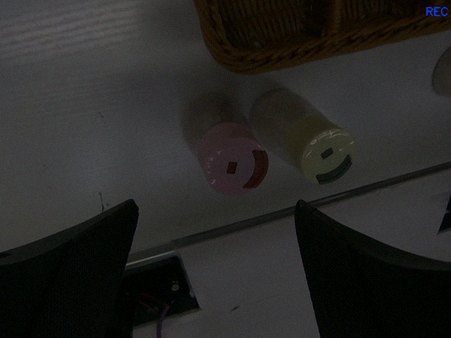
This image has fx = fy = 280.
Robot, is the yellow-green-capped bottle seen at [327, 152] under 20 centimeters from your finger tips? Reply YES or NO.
YES
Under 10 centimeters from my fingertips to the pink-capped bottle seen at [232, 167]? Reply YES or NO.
YES
